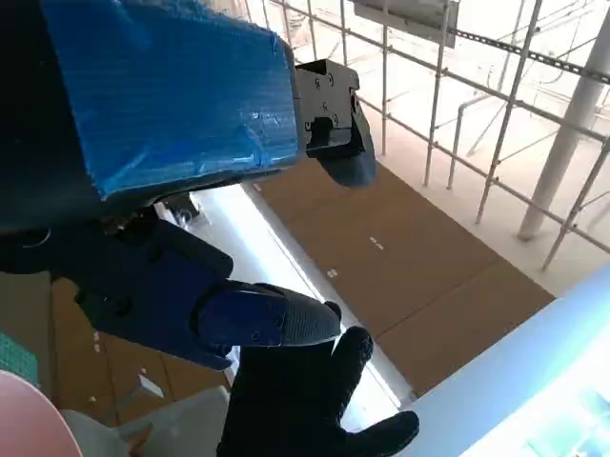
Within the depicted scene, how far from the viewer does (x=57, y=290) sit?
2299mm

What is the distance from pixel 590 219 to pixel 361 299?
61.60 inches

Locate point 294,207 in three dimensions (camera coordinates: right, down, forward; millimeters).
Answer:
(-63, -169, 2657)

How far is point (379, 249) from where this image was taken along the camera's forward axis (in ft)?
7.48

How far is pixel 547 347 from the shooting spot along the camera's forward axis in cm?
101.1

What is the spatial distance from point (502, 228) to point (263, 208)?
5.673 ft

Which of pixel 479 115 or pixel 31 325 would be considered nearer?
pixel 31 325

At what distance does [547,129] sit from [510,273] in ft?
3.57

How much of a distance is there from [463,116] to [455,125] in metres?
0.10

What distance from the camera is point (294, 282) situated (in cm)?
256.3

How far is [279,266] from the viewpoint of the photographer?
2.67m

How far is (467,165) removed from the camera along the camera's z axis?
2.85 meters

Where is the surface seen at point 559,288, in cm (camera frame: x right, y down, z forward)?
(156.5, 35.0, 226.2)

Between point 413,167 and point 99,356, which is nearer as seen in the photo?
point 99,356

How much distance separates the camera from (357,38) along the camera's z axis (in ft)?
10.99

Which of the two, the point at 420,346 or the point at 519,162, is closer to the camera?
the point at 420,346

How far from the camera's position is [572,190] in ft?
7.67

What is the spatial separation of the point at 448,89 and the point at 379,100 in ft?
2.51

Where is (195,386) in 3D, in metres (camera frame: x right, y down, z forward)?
(-0.527, 0.759, 1.816)

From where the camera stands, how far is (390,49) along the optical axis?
3.08 metres

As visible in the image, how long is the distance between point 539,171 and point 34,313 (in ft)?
10.64
